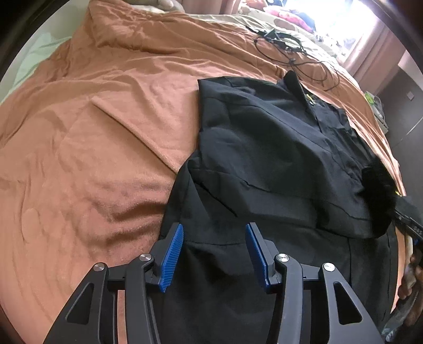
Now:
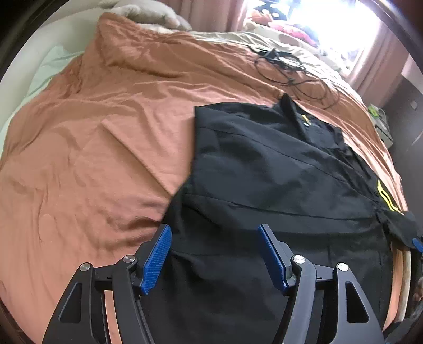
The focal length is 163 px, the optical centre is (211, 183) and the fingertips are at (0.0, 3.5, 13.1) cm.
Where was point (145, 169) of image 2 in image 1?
[143, 145]
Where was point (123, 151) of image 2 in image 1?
[117, 127]
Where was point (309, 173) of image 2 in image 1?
[316, 153]
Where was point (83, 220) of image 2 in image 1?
[69, 211]
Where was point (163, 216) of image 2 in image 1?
[167, 198]
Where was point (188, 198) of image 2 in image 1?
[196, 173]
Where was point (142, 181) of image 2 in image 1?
[140, 159]
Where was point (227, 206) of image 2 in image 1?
[239, 183]
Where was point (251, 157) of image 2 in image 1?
[263, 131]
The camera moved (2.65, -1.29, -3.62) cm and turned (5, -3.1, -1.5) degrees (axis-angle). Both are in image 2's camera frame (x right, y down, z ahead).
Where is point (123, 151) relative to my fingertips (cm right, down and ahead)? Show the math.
Match in image 1: (117, 127)
Lens distortion: too large to triangulate
Estimated depth ≈ 25.9 cm
Right of the camera ≈ -15.9 cm
Down from the camera ≈ -5.7 cm
From the fingertips = (right, down, depth) - fingertips = (-15.9, -5.7, 25.9) - (0.0, 3.5, 13.1) = (-15.9, -9.2, 12.8) cm
If I closed now, would that point be between the fingertips? no
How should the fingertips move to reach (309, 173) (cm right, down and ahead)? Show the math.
Match in image 1: (316, 153)
Lens distortion: too large to triangulate
Estimated depth ≈ 27.5 cm
Right of the camera ≈ 18.9 cm
Down from the camera ≈ -1.9 cm
From the fingertips = (right, down, depth) - fingertips = (18.9, -1.9, 27.5) - (0.0, 3.5, 13.1) = (18.9, -5.4, 14.4) cm
If I closed now, would that point be between the fingertips? no
